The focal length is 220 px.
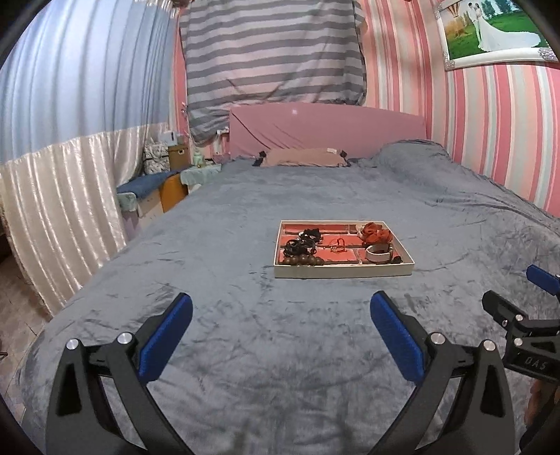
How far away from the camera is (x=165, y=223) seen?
29.77 inches

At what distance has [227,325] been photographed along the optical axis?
34.8 cm

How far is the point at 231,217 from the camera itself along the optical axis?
78.5 centimetres

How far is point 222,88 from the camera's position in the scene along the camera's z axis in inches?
68.74

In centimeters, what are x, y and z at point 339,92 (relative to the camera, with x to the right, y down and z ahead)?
(57.1, -129.9, 174.2)

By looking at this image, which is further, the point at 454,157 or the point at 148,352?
the point at 454,157

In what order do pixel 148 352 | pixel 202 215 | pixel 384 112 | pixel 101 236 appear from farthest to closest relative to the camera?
1. pixel 384 112
2. pixel 101 236
3. pixel 202 215
4. pixel 148 352

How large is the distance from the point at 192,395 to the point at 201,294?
225 millimetres

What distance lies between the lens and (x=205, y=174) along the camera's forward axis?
1.878 metres

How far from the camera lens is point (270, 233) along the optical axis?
663mm

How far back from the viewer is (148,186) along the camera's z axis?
1.580 m

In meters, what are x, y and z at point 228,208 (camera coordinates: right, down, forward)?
(-0.206, -0.076, 0.860)

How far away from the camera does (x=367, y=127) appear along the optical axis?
179.0cm

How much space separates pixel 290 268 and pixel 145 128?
2096 millimetres

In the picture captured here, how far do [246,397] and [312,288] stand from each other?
0.259 m

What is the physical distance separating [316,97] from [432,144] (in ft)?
3.872

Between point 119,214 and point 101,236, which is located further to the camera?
point 119,214

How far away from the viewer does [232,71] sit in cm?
164.1

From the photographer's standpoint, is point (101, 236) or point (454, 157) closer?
point (101, 236)

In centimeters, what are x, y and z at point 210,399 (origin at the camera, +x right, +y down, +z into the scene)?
(-9.6, 23.7, 21.7)

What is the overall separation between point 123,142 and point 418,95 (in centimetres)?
295.8

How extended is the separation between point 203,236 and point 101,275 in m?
0.349

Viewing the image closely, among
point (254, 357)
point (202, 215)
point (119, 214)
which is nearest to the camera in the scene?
point (254, 357)
